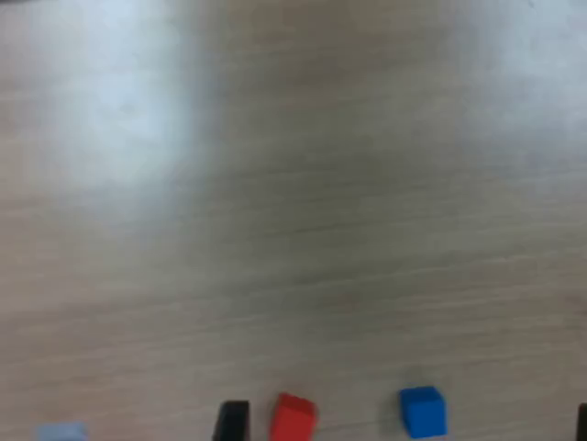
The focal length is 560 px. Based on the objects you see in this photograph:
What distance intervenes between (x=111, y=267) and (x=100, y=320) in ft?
0.12

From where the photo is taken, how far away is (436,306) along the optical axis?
15.92 inches

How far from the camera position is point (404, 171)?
0.40m

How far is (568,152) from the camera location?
0.41 m

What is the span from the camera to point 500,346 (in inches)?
16.12

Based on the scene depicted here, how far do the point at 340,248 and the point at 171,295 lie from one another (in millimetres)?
123

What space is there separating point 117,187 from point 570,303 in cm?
33.3

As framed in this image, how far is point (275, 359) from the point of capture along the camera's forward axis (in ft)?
1.31

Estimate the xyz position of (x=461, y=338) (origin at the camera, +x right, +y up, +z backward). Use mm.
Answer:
(122, -84, -407)

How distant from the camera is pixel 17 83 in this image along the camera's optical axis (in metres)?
0.38

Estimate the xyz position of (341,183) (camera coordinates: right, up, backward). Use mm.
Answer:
(35, 27, -395)

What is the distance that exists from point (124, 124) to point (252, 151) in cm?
8.9

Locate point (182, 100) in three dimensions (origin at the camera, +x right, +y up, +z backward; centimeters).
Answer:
(-7.5, 8.3, -38.5)

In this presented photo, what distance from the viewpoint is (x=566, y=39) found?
15.74 inches

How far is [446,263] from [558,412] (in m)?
0.14

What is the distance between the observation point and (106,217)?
0.39 m

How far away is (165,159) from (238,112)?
2.36 inches

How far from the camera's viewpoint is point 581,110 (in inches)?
15.88
